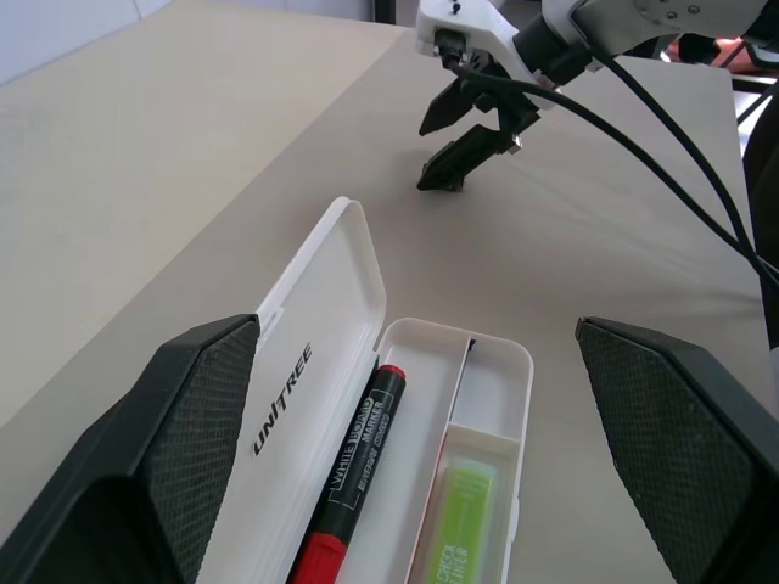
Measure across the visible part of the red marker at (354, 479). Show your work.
True size ≈ 1.8 cm
Edges: (332, 471), (369, 485)
Apparent size = sqrt((369 - 332)^2 + (485 - 471)^2) = 40 px
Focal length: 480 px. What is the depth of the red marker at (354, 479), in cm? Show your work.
Distance = focal length * true size / apparent size = 480 * 1.8 / 40 = 21.6 cm
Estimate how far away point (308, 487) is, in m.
0.201
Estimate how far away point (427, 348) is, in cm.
26.6
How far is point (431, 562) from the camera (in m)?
0.191
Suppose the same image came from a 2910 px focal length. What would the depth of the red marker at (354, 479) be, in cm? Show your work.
Distance = focal length * true size / apparent size = 2910 * 1.8 / 40 = 130.9 cm
